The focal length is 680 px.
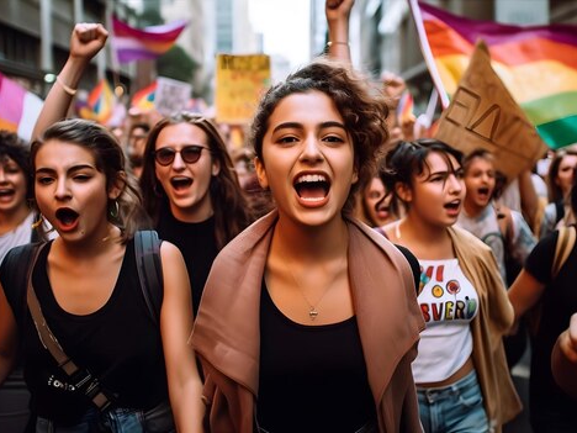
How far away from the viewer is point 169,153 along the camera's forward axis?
3.87 meters

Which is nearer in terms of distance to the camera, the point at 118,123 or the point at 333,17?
the point at 333,17

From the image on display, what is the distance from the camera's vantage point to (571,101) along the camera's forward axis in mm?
6001

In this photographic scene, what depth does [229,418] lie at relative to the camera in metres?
2.22

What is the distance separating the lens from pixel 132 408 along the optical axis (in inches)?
99.3

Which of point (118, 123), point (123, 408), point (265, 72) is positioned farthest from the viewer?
point (118, 123)

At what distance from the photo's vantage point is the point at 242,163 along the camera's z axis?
7513 mm

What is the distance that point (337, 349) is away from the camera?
7.08 ft

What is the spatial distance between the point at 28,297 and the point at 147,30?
35.5 ft

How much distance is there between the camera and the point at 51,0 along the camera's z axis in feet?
102

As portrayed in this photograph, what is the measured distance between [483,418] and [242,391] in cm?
172

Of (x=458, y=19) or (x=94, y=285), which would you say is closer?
(x=94, y=285)

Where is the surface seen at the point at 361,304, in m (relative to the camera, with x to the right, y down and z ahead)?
(0.24, 0.28, 2.19)

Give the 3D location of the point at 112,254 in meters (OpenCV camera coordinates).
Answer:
(-0.70, 0.15, 2.72)

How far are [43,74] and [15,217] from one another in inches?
948

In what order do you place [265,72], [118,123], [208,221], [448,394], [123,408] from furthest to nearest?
[118,123] → [265,72] → [208,221] → [448,394] → [123,408]

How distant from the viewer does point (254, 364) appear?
82.9 inches

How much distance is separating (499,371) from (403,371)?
5.22 feet

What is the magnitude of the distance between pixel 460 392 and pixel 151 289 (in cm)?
162

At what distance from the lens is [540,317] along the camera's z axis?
3553 mm

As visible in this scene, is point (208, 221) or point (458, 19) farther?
point (458, 19)

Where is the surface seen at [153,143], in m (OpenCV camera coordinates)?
(-0.80, -0.43, 4.03)

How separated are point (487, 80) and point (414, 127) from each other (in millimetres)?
2946
